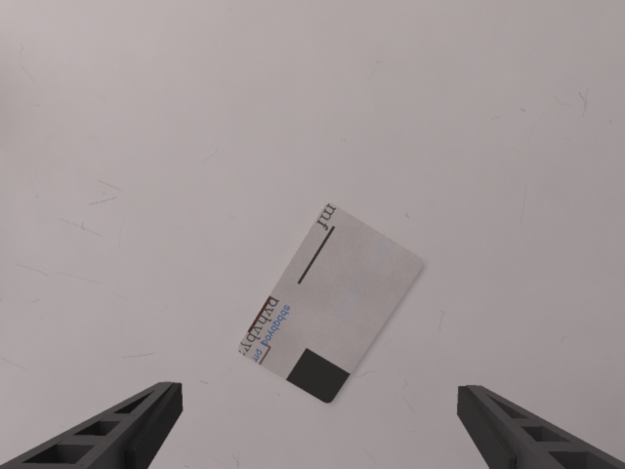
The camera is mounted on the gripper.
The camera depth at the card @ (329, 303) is 185 millimetres.
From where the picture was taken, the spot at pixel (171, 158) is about 180 millimetres away.
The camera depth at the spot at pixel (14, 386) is 198 millimetres.
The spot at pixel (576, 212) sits 177 millimetres from the camera.
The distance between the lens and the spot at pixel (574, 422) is 190 millimetres.
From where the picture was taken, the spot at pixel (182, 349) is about 192 millimetres away.
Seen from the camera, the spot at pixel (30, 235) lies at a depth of 187 millimetres.
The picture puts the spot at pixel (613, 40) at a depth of 166 millimetres.
